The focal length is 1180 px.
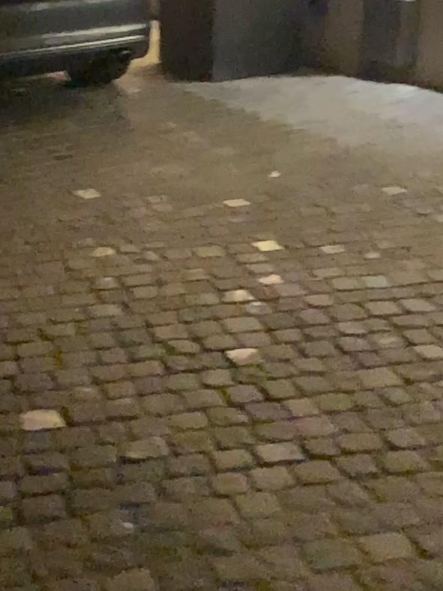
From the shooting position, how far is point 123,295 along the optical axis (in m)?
3.49

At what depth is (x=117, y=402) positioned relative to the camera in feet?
9.46

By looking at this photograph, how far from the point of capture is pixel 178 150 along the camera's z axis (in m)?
4.87

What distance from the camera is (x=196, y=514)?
245 centimetres

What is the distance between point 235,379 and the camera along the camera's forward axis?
9.86 ft

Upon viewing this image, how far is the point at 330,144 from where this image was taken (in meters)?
4.97

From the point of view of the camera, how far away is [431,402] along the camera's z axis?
9.57 feet

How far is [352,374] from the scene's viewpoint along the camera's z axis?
3.05 m
